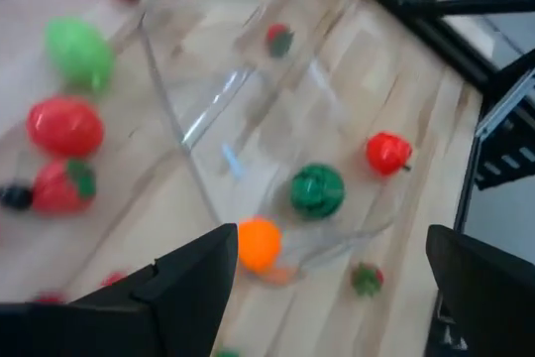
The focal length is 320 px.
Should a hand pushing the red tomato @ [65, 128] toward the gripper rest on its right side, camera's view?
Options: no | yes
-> no
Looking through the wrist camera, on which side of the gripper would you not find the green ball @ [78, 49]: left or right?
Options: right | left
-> right
